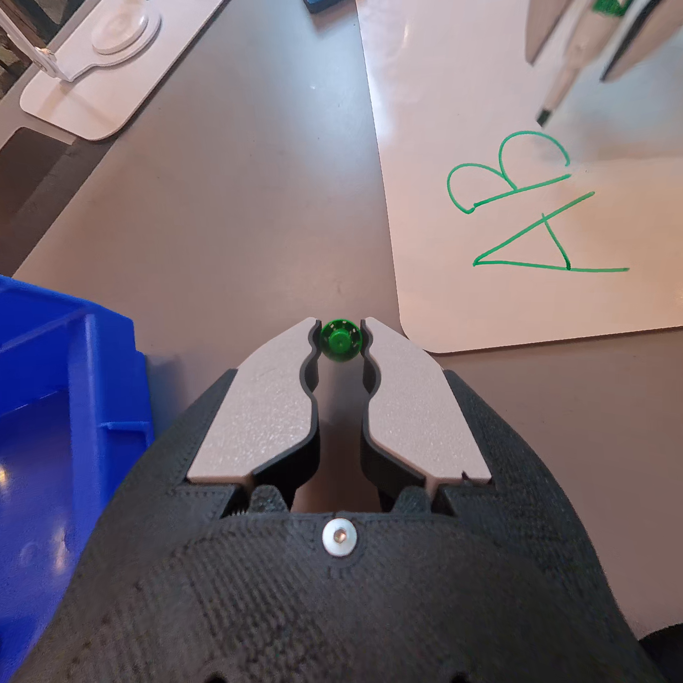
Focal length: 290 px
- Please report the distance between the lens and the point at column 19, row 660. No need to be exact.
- 15 cm
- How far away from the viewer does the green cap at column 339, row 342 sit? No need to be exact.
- 12 cm
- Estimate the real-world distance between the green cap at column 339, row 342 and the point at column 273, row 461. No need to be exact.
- 6 cm
